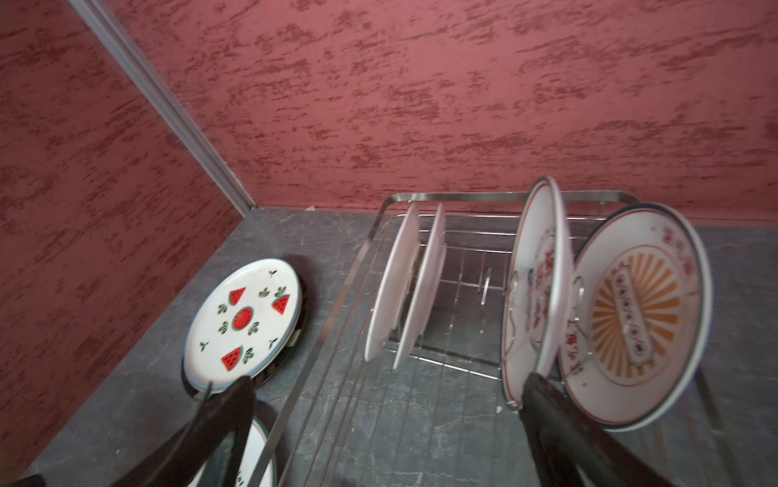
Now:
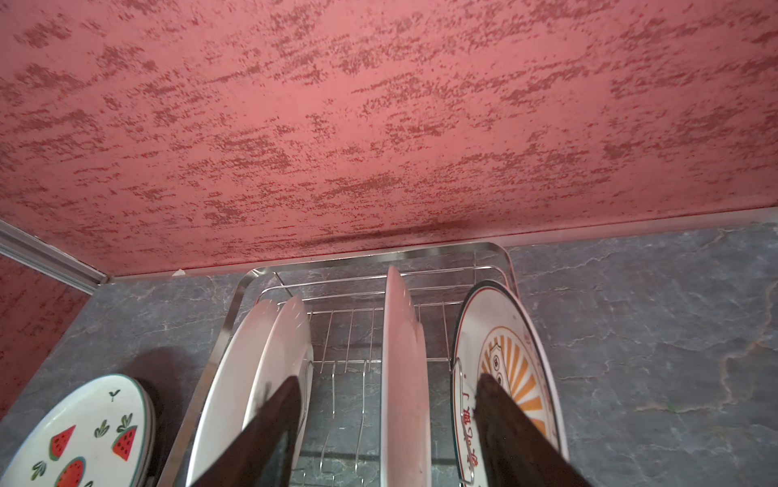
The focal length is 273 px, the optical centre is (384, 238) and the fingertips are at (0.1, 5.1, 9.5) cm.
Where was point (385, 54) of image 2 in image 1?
[556, 18]
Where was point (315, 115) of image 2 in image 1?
[476, 72]
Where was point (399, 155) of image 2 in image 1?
[538, 115]
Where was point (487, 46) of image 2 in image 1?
[656, 12]
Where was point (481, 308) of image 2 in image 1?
[619, 232]
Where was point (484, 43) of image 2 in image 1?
[655, 9]
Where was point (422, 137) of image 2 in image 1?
[565, 99]
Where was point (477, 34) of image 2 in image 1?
[649, 1]
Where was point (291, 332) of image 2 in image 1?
[440, 233]
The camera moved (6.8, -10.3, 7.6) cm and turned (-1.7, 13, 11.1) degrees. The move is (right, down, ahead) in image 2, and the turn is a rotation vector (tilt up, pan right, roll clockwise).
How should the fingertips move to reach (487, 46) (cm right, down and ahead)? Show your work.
In image 1: (656, 12)
Lens distortion: small, but non-square pixels can throw off triangulation
Depth ~ 22.9 cm
Right of the camera ~ 8.7 cm
Down from the camera ~ -15.0 cm
Offset = (right, down, depth) - fingertips = (8.7, -15.0, 22.9) - (0.1, 5.1, 9.5) = (8.6, -20.1, 13.4) cm
Between the fingers? no
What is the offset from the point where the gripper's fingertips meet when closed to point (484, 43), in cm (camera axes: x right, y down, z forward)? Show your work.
In image 1: (655, 9)
Lens distortion: small, but non-square pixels can throw off triangulation
Depth ~ 22.8 cm
Right of the camera ~ 8.4 cm
Down from the camera ~ -15.2 cm
Offset = (right, down, depth) - fingertips = (8.4, -15.2, 22.8) - (0.1, 5.1, 9.5) = (8.3, -20.3, 13.3) cm
Between the fingers? no
